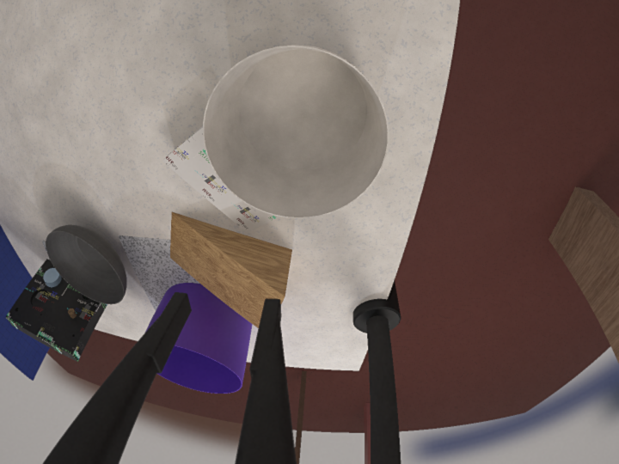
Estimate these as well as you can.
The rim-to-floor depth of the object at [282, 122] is 9.0 centimeters.
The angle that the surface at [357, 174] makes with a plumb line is 4 degrees.
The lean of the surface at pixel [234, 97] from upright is 8 degrees.
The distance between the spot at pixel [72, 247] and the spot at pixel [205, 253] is 32.7 centimeters.
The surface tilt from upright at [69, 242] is 52 degrees.
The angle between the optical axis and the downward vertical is 39 degrees.
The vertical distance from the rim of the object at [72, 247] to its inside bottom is 5.5 centimeters.
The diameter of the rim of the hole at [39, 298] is 5.0 centimeters.
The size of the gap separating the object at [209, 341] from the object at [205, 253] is 4.0 centimeters.
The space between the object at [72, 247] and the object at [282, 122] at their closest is 29.2 centimeters.
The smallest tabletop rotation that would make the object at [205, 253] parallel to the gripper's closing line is 19 degrees.
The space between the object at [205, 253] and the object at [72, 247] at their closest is 9.1 centimeters.
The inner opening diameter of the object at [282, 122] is 16.2 centimeters.
